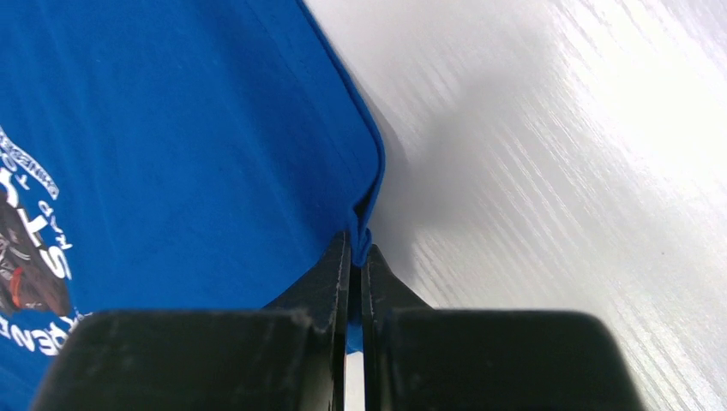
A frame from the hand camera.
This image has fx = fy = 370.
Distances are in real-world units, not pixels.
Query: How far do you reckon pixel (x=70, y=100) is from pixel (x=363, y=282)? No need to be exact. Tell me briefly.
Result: Best guess: 0.21 metres.
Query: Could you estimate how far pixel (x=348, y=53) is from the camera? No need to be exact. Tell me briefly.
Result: Roughly 0.14 metres.
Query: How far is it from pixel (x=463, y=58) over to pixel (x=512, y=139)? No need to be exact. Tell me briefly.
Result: ~0.03 metres
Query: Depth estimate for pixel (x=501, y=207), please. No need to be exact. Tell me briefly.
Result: About 0.14 metres from the camera.
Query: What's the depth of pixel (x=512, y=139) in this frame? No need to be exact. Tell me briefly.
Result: 0.13 metres from the camera.
